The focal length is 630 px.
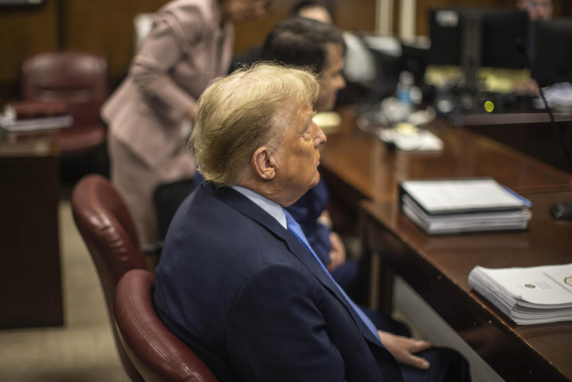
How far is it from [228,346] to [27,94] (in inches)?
155

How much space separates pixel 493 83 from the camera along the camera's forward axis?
453 cm

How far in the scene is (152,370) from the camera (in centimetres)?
102

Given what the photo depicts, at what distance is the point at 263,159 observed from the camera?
124 centimetres

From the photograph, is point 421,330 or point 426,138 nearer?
point 421,330

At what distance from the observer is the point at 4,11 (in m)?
4.66

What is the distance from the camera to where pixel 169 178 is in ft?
8.85

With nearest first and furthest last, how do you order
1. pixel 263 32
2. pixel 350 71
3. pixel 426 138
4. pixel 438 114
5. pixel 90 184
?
pixel 90 184, pixel 426 138, pixel 438 114, pixel 350 71, pixel 263 32

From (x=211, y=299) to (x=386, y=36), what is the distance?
15.6ft

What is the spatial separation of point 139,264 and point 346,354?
648mm

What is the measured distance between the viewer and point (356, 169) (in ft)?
8.41

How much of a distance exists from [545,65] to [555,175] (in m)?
1.18

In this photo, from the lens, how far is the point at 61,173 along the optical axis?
482 centimetres

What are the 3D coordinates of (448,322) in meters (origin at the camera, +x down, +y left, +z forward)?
(0.32, -0.39, 1.53)

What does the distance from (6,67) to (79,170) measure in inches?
37.0

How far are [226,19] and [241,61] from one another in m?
0.91

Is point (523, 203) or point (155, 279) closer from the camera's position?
point (155, 279)

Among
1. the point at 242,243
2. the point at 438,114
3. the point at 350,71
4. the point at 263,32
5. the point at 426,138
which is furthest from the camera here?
the point at 263,32

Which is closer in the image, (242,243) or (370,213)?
(242,243)

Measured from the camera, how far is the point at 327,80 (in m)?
2.04

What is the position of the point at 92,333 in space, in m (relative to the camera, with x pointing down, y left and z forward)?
(0.62, 0.84, 2.74)

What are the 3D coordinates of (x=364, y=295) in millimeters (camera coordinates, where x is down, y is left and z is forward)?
(380, -287, 2305)

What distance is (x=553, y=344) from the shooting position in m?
1.19
